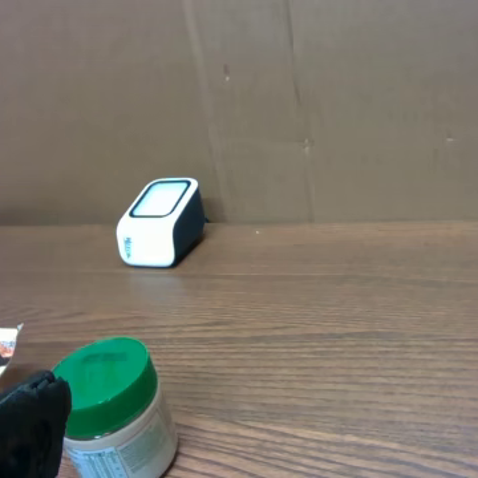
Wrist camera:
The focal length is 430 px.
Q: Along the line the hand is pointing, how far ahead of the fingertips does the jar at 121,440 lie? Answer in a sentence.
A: The forward distance from the fingertips along the gripper's axis to the jar at 121,440 is 113 mm.
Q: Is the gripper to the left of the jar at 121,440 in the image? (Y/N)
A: N
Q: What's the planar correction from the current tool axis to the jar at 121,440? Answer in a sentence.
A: Aligning the claw with the jar at 121,440 in the gripper frame takes 103 mm to the left and 149 mm down.
